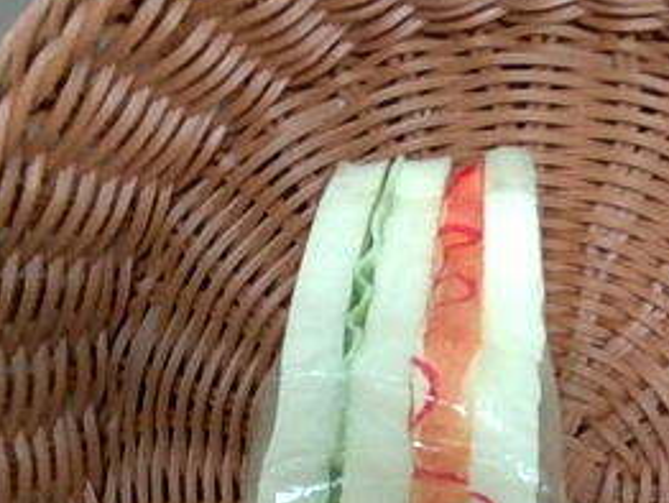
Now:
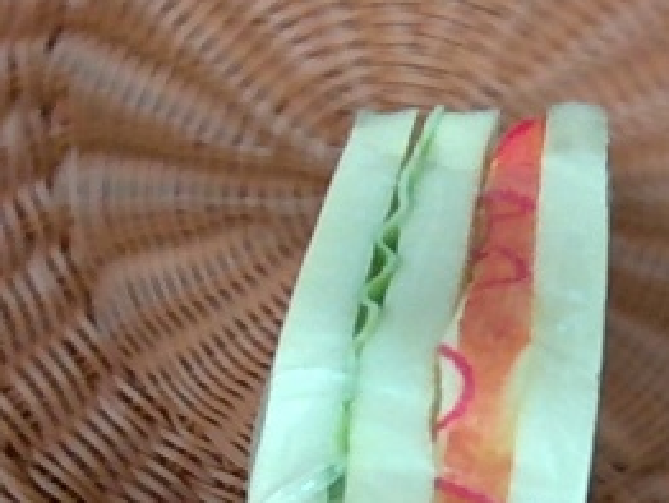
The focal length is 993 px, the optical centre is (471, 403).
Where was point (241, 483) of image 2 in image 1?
out of view
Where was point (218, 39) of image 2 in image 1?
hidden
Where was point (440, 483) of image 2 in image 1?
moved
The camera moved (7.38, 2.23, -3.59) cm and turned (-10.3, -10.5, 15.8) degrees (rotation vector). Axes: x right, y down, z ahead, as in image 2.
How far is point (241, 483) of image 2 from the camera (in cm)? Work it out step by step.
In image 1: out of view, so can't triangulate
Estimated depth ≈ 32.3 cm
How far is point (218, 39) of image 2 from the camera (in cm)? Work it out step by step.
In image 1: hidden, so can't triangulate
Estimated depth ≈ 27.0 cm
